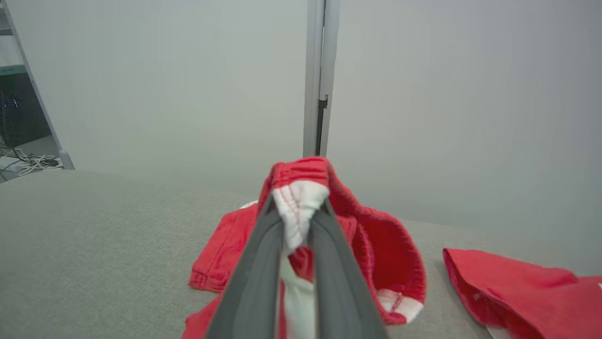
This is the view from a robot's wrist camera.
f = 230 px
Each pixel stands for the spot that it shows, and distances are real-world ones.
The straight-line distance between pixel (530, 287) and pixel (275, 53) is 586 mm.
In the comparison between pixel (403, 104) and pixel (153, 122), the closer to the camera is pixel (403, 104).
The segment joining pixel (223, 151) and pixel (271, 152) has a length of 155 mm.
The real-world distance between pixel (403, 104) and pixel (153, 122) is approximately 726 mm.
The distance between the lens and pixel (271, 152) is 664 mm.
